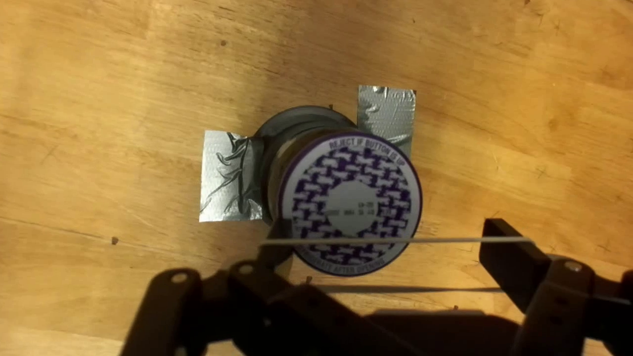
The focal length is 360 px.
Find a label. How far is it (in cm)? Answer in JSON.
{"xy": [350, 197], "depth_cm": 15.7}
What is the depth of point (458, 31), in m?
0.30
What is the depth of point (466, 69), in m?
0.30
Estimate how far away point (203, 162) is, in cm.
27.6
